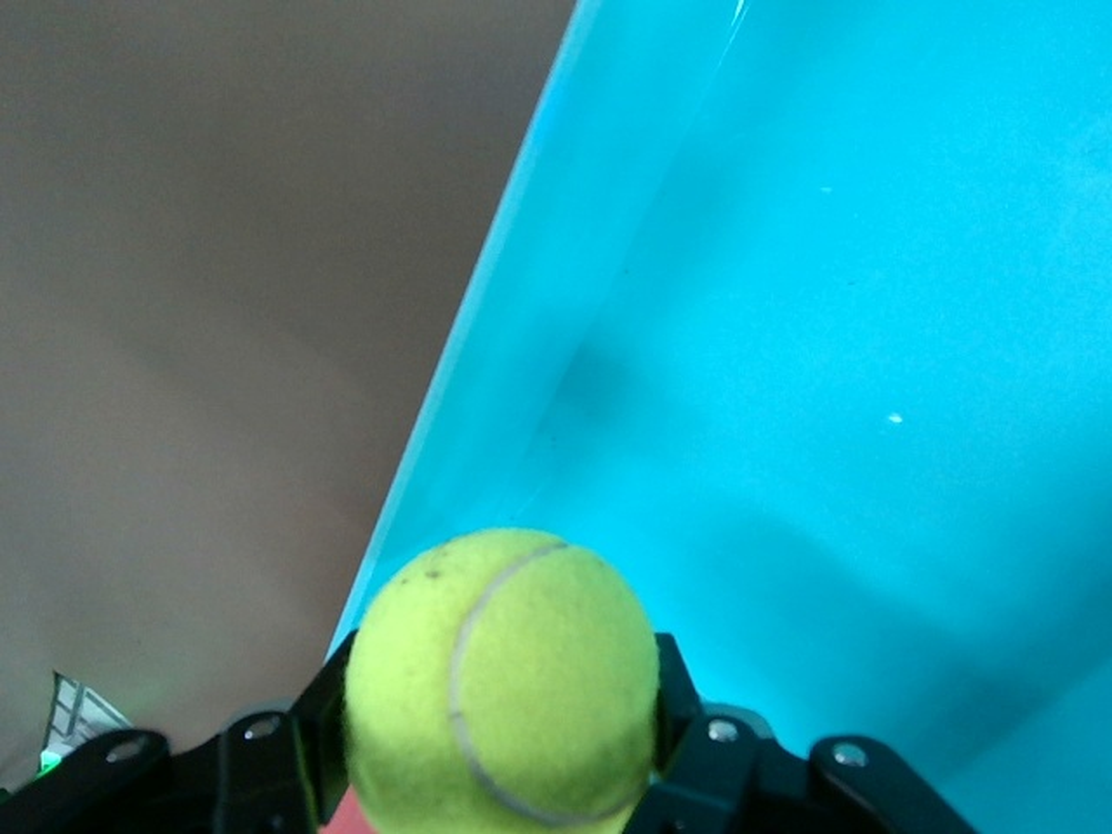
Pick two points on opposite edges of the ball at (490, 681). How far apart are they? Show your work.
True size ≈ 5.6 cm
Opposite edges: (344, 681), (659, 681)
Size in pixels = 659 - 344 = 315 px
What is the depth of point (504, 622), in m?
0.109
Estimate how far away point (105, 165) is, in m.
0.324
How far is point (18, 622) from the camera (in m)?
0.510
